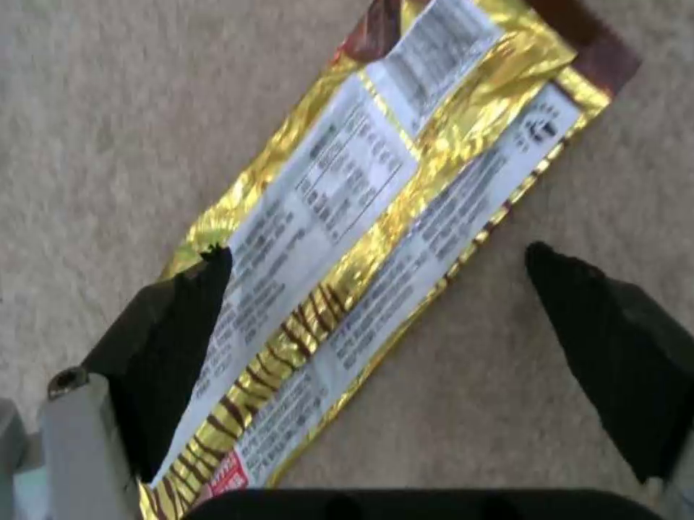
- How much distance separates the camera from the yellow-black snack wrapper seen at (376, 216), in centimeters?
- It's 12.2cm away.
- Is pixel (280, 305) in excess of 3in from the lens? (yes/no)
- Yes
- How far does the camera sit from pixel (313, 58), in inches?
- Maybe 5.1in.
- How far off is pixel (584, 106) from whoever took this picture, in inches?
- Roughly 4.3in from the viewpoint.
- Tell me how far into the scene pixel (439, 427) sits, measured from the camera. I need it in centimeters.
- Close to 12.0cm.
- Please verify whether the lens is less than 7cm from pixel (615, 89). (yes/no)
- No
